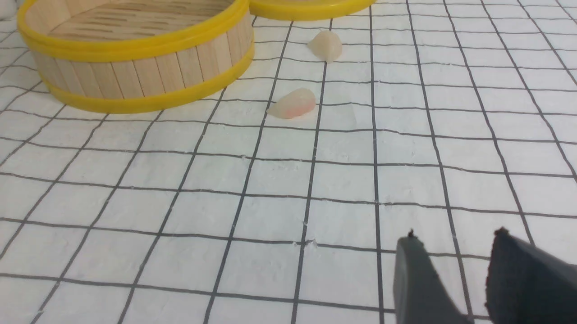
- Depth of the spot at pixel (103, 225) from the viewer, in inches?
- I'd estimate 11.2 inches.
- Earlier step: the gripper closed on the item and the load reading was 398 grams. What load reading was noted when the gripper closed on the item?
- 398 grams
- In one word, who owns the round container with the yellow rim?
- Unknown
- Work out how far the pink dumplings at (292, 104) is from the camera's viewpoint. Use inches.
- Approximately 14.8 inches.
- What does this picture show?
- A white surface with dark grid lines holds two small pale pinkish items near round, yellow-edged wooden containers, with dark gripper fingers at the lower right.
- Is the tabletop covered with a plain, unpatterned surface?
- No, it has a grid pattern.
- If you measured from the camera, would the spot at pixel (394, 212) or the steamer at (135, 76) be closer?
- The spot at pixel (394, 212), I think.
